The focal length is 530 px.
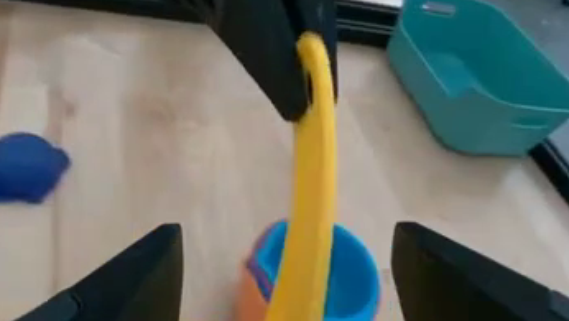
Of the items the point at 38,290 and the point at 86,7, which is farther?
the point at 86,7

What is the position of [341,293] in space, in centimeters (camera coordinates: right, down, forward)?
(3.4, 8.1, 33.1)

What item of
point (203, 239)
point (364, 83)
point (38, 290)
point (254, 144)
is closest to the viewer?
point (38, 290)

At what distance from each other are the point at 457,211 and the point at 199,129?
0.242 m

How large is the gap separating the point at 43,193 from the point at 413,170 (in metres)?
0.328

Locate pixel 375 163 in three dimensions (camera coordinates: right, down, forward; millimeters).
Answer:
(82, 3, 499)

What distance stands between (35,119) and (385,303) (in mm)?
296

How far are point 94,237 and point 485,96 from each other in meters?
0.361

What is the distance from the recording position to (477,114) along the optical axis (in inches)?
20.32

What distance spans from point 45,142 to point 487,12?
0.522 meters

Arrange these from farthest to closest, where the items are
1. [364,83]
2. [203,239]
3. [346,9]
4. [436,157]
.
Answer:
[346,9]
[364,83]
[436,157]
[203,239]

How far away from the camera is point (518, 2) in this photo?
137.28 inches

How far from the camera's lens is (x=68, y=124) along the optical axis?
40.2 centimetres

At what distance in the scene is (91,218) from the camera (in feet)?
1.154

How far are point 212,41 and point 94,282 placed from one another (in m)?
0.494

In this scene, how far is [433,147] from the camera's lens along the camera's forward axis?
1.804 ft

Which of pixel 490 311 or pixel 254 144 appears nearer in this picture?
pixel 490 311

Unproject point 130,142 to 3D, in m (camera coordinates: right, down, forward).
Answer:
(-0.122, -0.014, 0.411)

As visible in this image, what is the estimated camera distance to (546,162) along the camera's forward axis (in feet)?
1.932

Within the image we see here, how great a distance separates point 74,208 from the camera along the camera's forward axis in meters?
0.353

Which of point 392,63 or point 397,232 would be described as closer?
point 397,232

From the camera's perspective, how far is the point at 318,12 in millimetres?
128

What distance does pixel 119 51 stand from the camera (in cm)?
48.3
